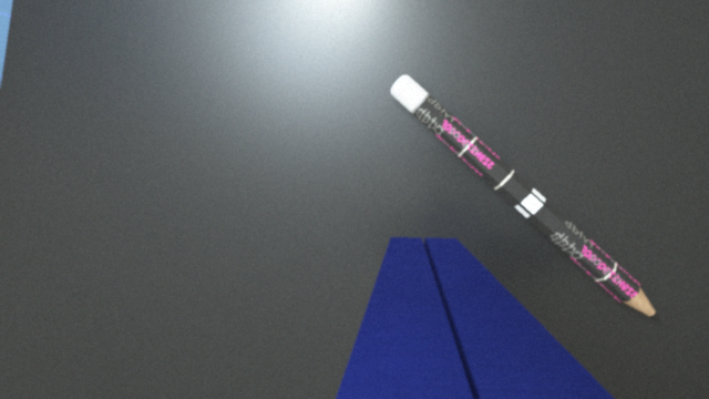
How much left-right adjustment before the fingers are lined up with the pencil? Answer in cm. Right by 4.1 centimeters
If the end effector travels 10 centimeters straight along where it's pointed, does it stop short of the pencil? Nope
